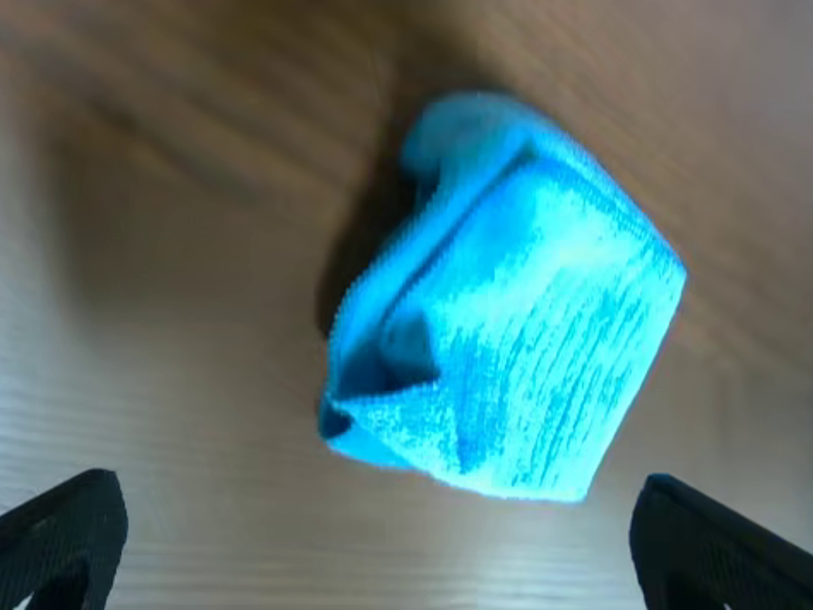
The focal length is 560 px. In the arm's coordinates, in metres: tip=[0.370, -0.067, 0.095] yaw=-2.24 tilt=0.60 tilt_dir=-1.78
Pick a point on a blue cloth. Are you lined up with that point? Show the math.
Blue cloth: pixel (502, 319)
Where the gripper would land if lowered vertically: (202, 347)
Offset right in the picture: about 0.101 m
Offset up in the picture: about 0.005 m
Picture right, in the arm's axes = (cos(yaw), sin(yaw)) = (cos(-2.24), sin(-2.24)) = (-0.620, -0.784)
Picture up, in the arm's axes = (-sin(yaw), cos(yaw)) = (0.784, -0.620)
Move = offset right * picture right + offset up * picture up = 0.101 * (-0.620, -0.784) + 0.005 * (0.784, -0.620) = (-0.059, -0.082) m
New position = tip + move = (0.370, -0.067) + (-0.059, -0.082) = (0.311, -0.149) m
Distance to move = sqrt((-0.059)^2 + (-0.082)^2) = 0.101 m
Lined up (within 0.02 m)? 0.101 >= 0.02, so no
